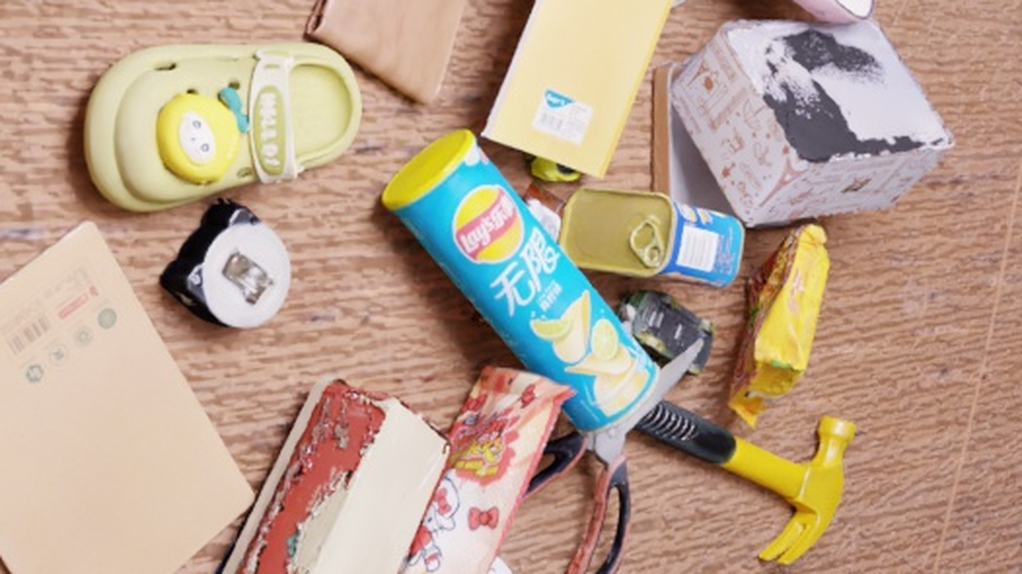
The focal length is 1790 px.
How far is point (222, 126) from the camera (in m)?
0.984
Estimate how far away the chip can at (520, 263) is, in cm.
115.5
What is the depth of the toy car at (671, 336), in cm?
130.9
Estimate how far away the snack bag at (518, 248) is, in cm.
121.2
